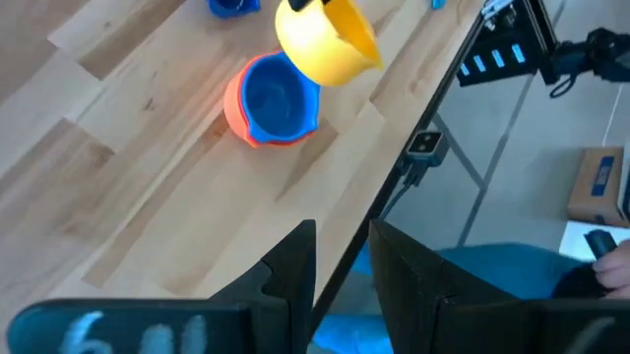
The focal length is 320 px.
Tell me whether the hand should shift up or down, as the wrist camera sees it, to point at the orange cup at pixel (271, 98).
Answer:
Direction: up.
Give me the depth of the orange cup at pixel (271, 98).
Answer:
321 mm, roughly.
